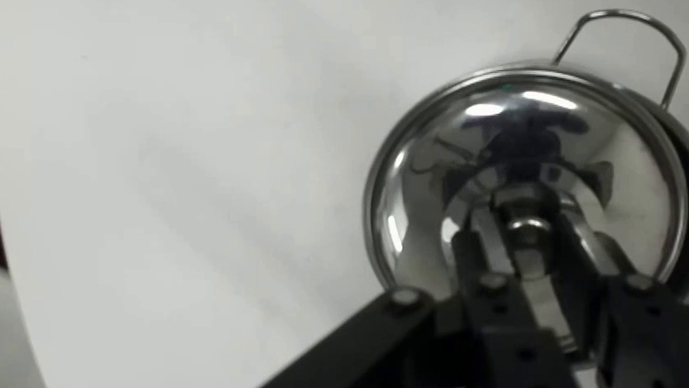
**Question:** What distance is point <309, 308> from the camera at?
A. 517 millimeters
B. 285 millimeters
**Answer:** B

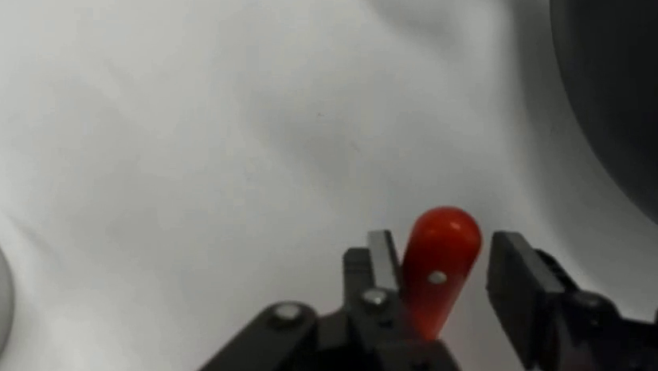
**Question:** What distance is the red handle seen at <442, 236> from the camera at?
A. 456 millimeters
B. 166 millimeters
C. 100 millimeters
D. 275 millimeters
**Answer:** B

